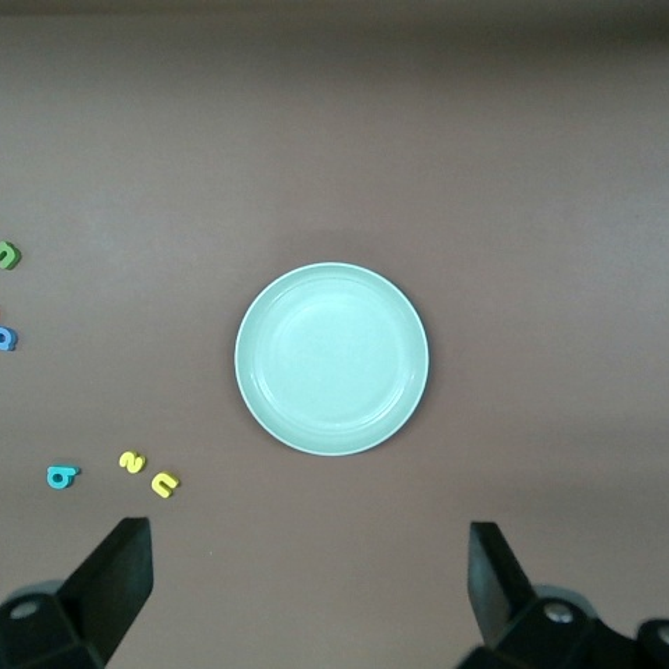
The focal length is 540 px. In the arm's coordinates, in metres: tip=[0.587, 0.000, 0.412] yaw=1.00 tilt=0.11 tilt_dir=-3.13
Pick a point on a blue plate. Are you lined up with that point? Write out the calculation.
Blue plate: at (333, 342)
Where the gripper would land: (359, 382)
Gap right in the image ≈ -0.028 m
Gap up in the image ≈ 0.043 m
Image right, in the arm's axes = (cos(yaw), sin(yaw)) = (cos(1.00), sin(1.00)) = (0.540, 0.841)
Image up, in the arm's axes = (-sin(yaw), cos(yaw)) = (-0.841, 0.540)
Move = gap right × image right + gap up × image up = -0.028 × (0.540, 0.841) + 0.043 × (-0.841, 0.540) = (-0.051, 0.000) m
New position = tip + move = (0.587, 0.000) + (-0.051, 0.000) = (0.536, 0.000) m
Length of the move = √((-0.051)² + 0.000²) = 0.051 m
Lined up (within 0.02 m)? 0.051 ≥ 0.02, so no
